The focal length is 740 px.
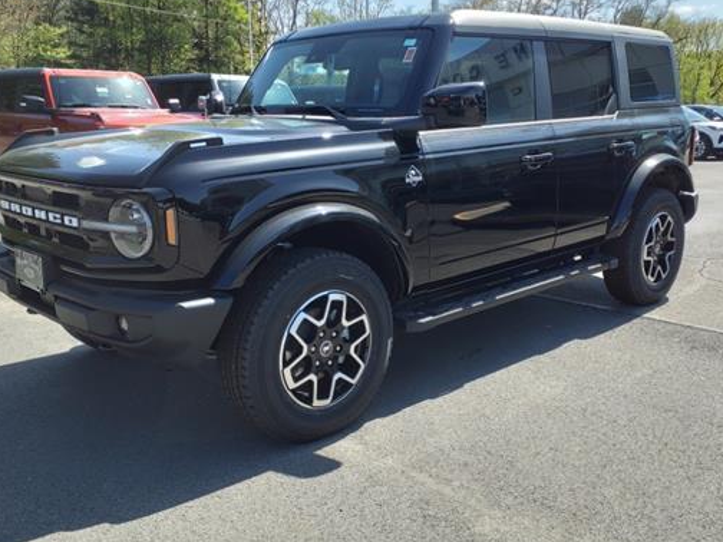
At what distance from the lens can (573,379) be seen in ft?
13.8

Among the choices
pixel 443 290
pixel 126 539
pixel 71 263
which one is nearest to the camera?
pixel 126 539

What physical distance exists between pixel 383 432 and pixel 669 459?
51.6 inches

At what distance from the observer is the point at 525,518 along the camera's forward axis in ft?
9.17

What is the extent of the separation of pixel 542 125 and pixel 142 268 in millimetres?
2594

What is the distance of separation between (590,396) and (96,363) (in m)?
2.95

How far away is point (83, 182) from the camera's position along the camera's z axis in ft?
10.3

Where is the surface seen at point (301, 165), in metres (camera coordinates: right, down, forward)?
(-0.26, -0.47, 3.30)

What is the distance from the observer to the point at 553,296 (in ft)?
19.9

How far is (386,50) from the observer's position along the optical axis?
161 inches

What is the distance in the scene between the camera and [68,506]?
2.97 metres

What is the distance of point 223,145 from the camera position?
315cm

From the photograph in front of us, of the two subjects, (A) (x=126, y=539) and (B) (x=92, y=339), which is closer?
(A) (x=126, y=539)

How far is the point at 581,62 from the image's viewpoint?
15.9ft

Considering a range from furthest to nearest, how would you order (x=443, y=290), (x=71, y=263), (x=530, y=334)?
(x=530, y=334)
(x=443, y=290)
(x=71, y=263)

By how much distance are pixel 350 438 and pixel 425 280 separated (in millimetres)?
918

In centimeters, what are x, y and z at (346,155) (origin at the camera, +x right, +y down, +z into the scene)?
(-7, -54, 346)

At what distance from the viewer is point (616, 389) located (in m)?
4.03

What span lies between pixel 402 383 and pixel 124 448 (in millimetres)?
1550

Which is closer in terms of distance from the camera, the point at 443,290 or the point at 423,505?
the point at 423,505

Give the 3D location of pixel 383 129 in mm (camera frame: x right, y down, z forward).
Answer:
(111, -698, 3647)

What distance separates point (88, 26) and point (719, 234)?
46.6m
